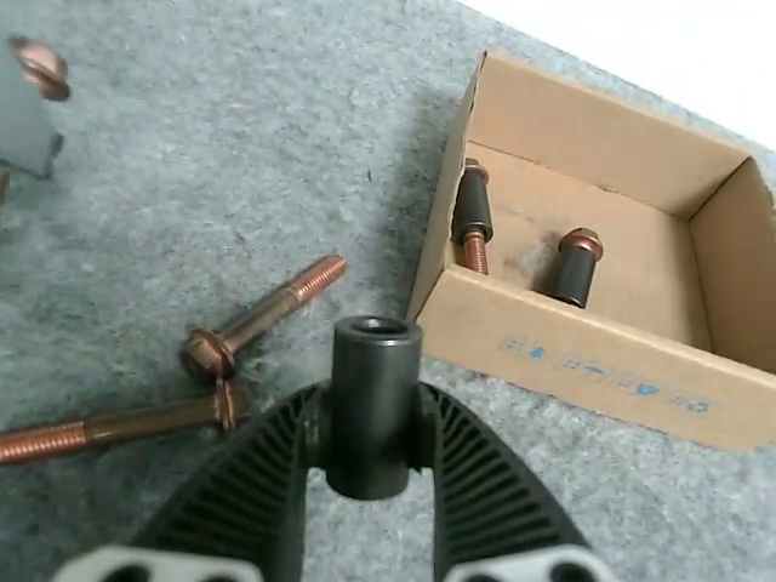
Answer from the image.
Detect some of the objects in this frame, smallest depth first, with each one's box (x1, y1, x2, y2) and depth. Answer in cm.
1. copper bolt: [0, 381, 250, 466], 17.2 cm
2. copper bolt: [179, 255, 347, 383], 17.7 cm
3. copper bolt: [451, 159, 493, 274], 24.5 cm
4. cardboard box: [409, 53, 776, 450], 26.3 cm

